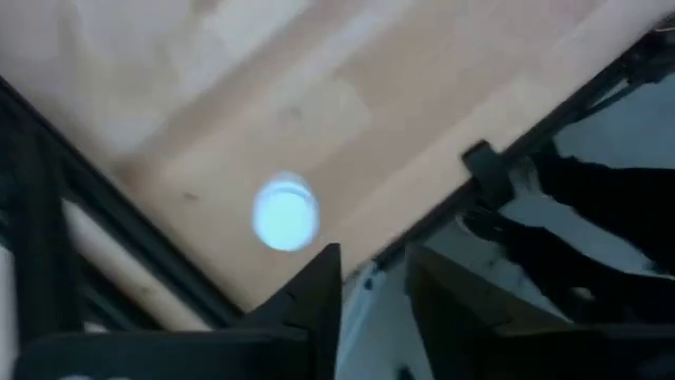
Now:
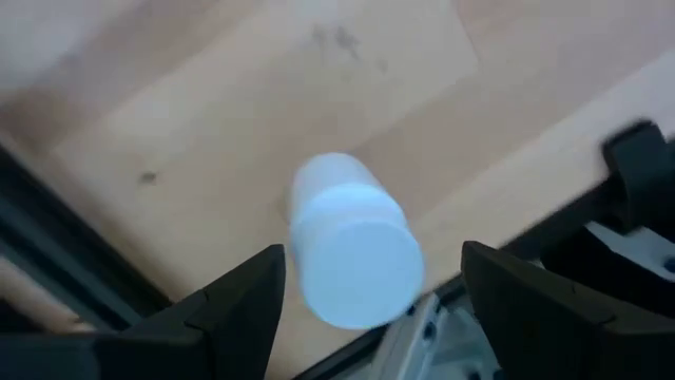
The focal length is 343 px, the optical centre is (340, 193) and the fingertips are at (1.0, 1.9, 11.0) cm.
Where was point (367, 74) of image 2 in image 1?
[308, 130]
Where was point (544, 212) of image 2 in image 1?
[432, 204]
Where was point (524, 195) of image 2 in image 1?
[416, 193]
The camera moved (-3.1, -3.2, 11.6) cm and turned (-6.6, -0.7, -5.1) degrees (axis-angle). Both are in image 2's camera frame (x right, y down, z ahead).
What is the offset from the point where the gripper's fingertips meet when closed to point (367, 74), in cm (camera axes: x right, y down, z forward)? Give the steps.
In image 1: (308, 130)
Lens distortion: small
Without the rotation = (308, 130) rotated by (6.6, 0.7, 5.1) degrees = (319, 86)
Shift in x = 319 - 367 = -48 px
Pixels from centre = 319 - 340 = -21 px
Depth = (focal length * move right - pixels from centre * move ahead) / shift = (343 * (-3.1) - (-21) * 11.6) / (-48) = (-1063.3 - (-243.6)) / (-48) = -819.7 / (-48) = 17.1 cm
Right of the camera = (x - centre x) * depth / focal length = (367 - 340) * 17.1 / 343 = 1.3 cm
Down from the camera = (y - centre y) * depth / focal length = (74 - 193) * 17.1 / 343 = -5.9 cm
Offset = (right, down, depth) - fingertips = (1.3, -5.9, 17.1) - (1.0, 1.9, 11.0) = (0.3, -7.8, 6.1) cm
Would closing now pinch that exact spot? no
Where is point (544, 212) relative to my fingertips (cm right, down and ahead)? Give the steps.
In image 1: (432, 204)
Lens distortion: small
Without the rotation = (432, 204) rotated by (6.6, 0.7, 5.1) degrees = (437, 173)
Shift in x = 437 - 544 = -107 px
Pixels from centre = 437 - 340 = 97 px
Depth = (focal length * move right - pixels from centre * move ahead) / shift = (343 * (-3.1) - 97 * 11.6) / (-107) = (-1063.3 - 1125.2) / (-107) = -2188.5 / (-107) = 20.5 cm
Right of the camera: about 12.4 cm
Down from the camera: about 1.2 cm
Offset = (right, down, depth) - fingertips = (12.4, 1.2, 20.5) - (1.0, 1.9, 11.0) = (11.4, -0.7, 9.5) cm
Would closing now pinch that exact spot? no
